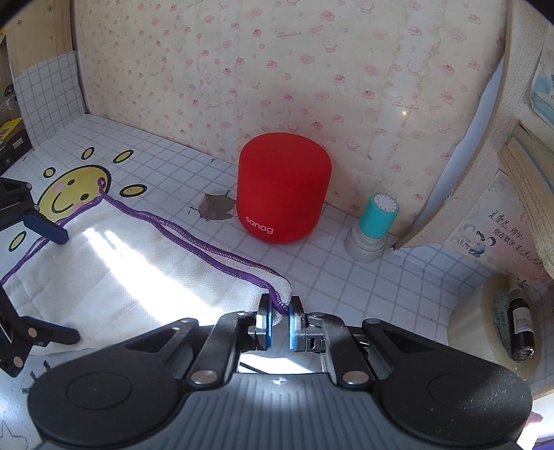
In this image, the depth of pixel <354, 87> is roughly 173 millimeters.
In this image, the depth of pixel <300, 19> is roughly 148 millimeters.
In this image, the depth of pixel <307, 244> is roughly 241 millimeters.
In this image, the depth of pixel <158, 111> is roughly 299 millimeters.
In this image, the depth of pixel <188, 94> is roughly 257 millimeters.
In this image, the depth of pixel <400, 116> is roughly 174 millimeters.
Relative to the camera, pixel <368, 337> sits at a depth of 81 millimeters.
